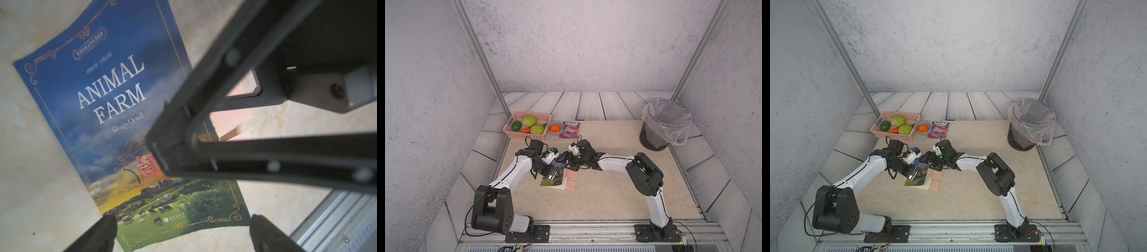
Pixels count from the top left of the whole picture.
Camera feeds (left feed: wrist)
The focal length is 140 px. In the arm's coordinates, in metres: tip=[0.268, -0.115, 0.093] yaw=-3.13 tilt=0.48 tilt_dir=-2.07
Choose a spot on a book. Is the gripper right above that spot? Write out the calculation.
Book: at (110, 100)
Spot straight below the gripper: (160, 175)
Error right in the picture ≈ -0.048 m
Error up in the picture ≈ 0.077 m
Picture right, in the arm's axes = (cos(yaw), sin(yaw)) = (cos(-3.13), sin(-3.13)) = (-1.000, -0.012)
Picture up, in the arm's axes = (-sin(yaw), cos(yaw)) = (0.012, -1.000)
Move = error right × picture right + error up × picture up = -0.048 × (-1.000, -0.012) + 0.077 × (0.012, -1.000) = (0.049, -0.076) m
Goal = tip + move = (0.268, -0.115) + (0.049, -0.076) = (0.317, -0.191) m
Length of the move = √(0.049² + (-0.076)²) = 0.090 m
Lined up (within 0.02 m)? 0.090 ≥ 0.02, so no
